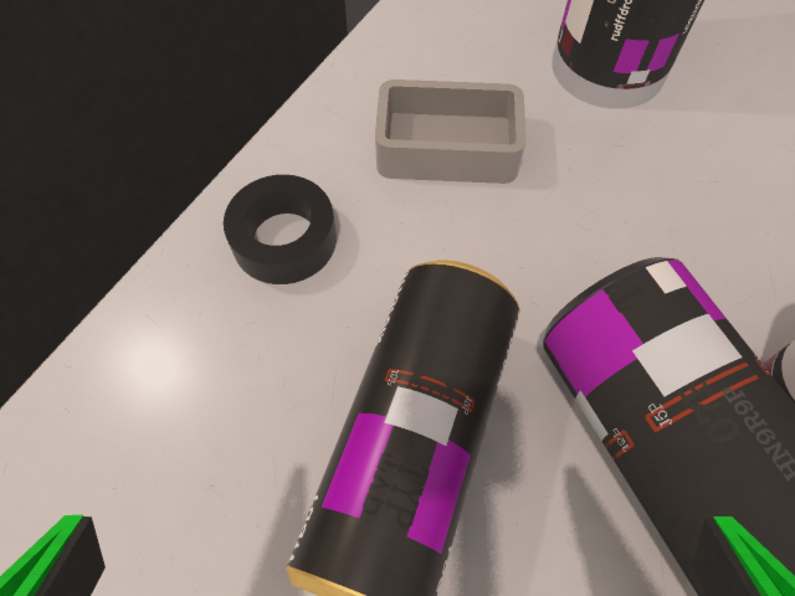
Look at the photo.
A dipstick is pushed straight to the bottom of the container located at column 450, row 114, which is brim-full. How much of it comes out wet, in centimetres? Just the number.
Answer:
2.0
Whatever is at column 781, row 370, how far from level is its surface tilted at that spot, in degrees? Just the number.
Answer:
90
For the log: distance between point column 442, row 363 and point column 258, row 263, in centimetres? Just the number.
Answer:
10.9
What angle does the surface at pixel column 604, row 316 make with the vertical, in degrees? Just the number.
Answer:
54
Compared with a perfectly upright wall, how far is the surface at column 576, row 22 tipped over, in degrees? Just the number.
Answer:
0
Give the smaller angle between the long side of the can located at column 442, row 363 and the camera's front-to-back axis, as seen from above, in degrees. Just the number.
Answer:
20
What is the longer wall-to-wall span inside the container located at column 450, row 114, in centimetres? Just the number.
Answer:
6.7
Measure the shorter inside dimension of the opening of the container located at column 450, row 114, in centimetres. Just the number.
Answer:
3.7
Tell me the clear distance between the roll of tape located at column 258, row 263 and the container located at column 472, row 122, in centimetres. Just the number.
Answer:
3.7
